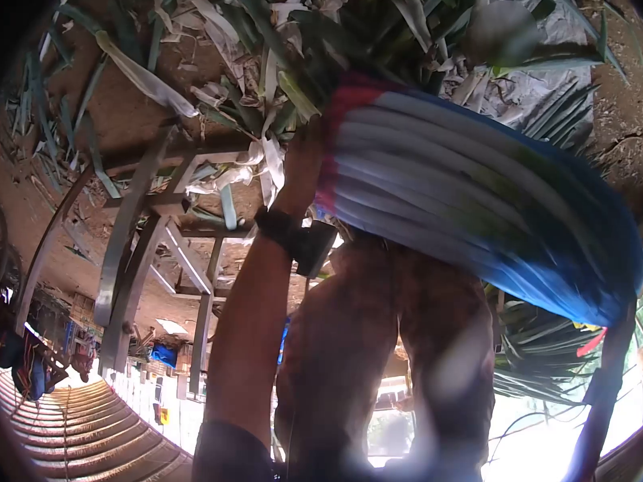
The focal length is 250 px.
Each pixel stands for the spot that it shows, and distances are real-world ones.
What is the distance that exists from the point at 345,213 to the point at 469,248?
0.678 ft

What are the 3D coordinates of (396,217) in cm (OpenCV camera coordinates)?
(11.3, -3.7, 36.3)

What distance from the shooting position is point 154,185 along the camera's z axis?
490mm

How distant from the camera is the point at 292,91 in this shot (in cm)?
35.8

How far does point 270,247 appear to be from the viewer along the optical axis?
28.3cm

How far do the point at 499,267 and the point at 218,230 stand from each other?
2.208 feet

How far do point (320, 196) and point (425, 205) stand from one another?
0.582 feet

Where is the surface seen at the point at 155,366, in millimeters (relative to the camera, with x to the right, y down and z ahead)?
(-3004, 2161, 3209)

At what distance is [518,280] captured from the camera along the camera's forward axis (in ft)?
0.94

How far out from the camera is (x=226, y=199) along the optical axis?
58.3cm

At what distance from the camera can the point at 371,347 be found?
34.2cm

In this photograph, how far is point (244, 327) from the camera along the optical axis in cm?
24.1

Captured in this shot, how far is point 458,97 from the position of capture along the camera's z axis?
0.35 metres

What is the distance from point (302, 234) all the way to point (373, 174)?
135 mm

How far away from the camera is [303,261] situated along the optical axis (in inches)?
11.58

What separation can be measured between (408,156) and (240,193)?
16.60 inches

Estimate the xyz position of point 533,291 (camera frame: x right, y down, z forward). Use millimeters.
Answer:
(331, 79, 277)
